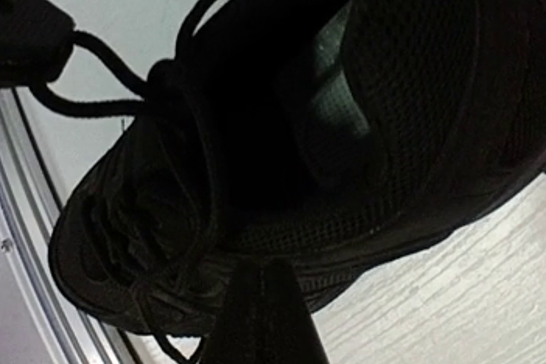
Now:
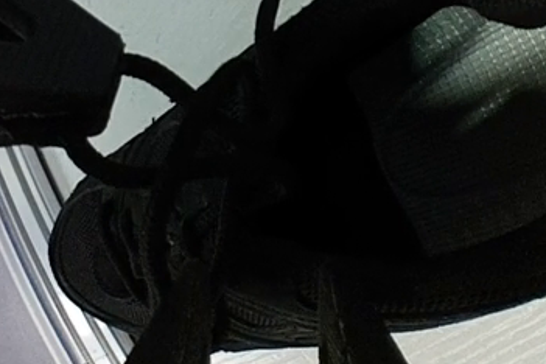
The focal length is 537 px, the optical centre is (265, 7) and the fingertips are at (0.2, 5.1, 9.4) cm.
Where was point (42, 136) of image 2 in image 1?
[14, 77]
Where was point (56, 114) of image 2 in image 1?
[23, 62]
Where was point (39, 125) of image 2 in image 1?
[12, 69]
